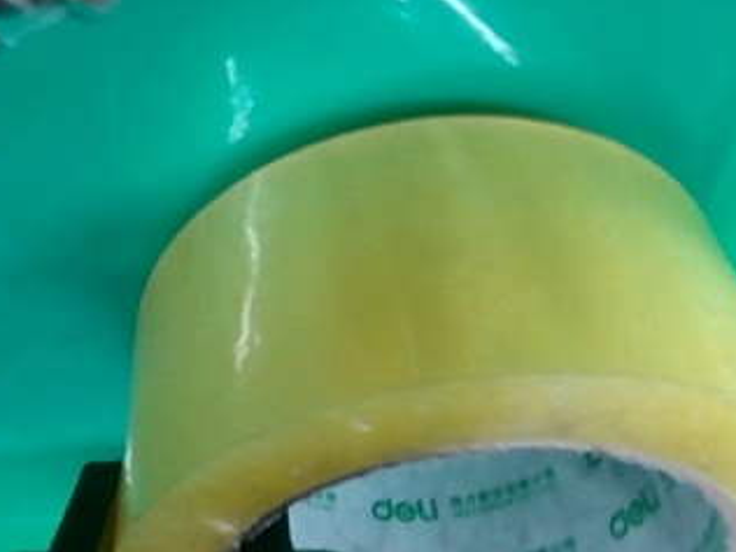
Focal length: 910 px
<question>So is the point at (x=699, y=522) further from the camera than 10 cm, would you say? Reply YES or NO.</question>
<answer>YES</answer>
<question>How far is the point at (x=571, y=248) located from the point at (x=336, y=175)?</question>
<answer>3.5 cm</answer>
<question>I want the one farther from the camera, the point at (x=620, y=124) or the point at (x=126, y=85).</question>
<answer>the point at (x=620, y=124)</answer>
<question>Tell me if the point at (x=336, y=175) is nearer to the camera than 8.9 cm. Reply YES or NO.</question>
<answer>NO</answer>
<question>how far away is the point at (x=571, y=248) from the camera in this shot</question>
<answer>12.5 cm</answer>
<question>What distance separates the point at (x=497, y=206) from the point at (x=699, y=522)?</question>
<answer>6.6 cm</answer>
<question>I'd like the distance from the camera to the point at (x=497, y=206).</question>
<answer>12.7 cm</answer>
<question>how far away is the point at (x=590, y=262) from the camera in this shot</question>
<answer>12.4 cm</answer>
